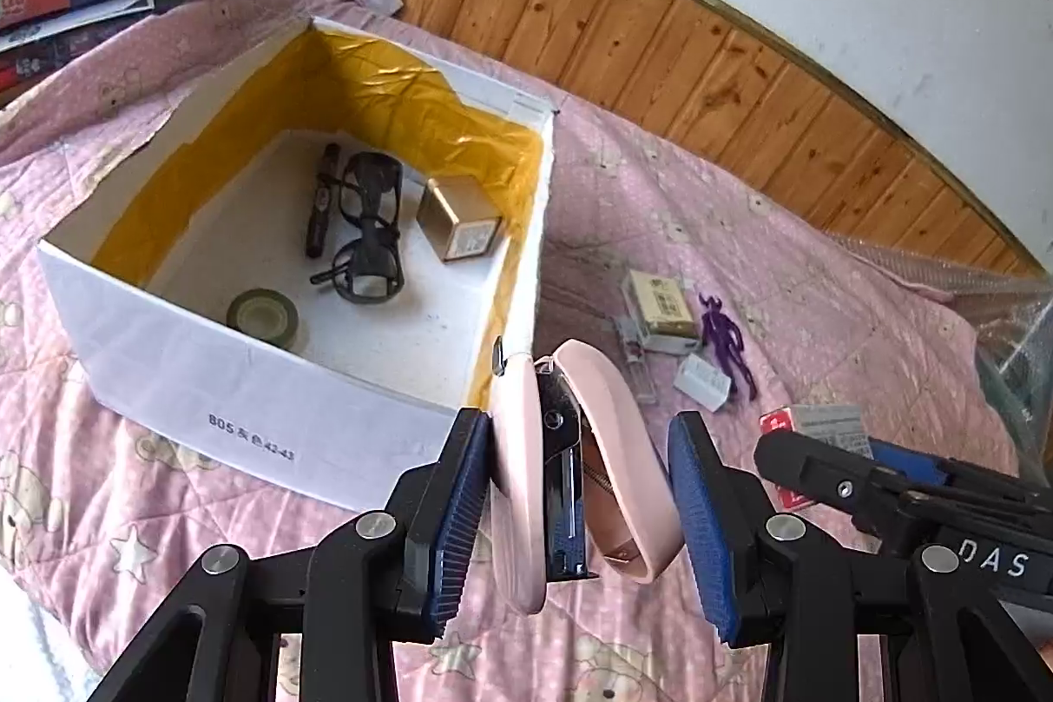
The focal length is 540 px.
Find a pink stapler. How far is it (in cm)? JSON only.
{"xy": [580, 471], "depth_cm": 11.0}
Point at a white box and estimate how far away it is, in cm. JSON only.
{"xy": [358, 405], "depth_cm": 18.4}
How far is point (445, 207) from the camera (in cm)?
39.2
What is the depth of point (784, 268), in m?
0.680
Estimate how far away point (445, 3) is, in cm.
70.1
